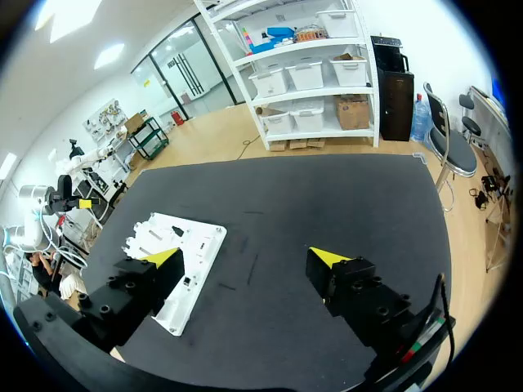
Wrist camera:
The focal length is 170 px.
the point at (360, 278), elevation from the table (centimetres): 19.3
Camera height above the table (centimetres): 28.0
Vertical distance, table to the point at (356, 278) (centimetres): 19.4
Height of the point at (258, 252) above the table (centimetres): 0.0
